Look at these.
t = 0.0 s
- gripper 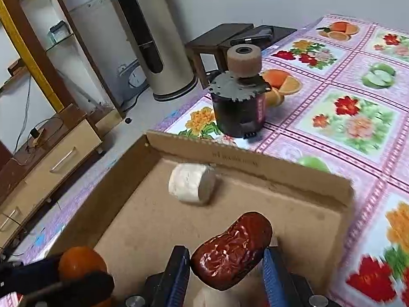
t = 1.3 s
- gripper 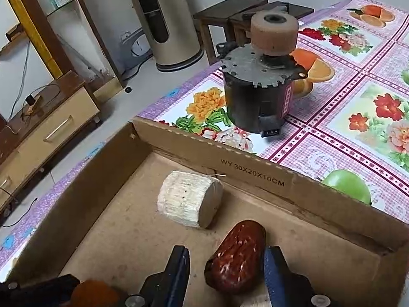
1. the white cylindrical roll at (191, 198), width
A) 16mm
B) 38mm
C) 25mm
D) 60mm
B)
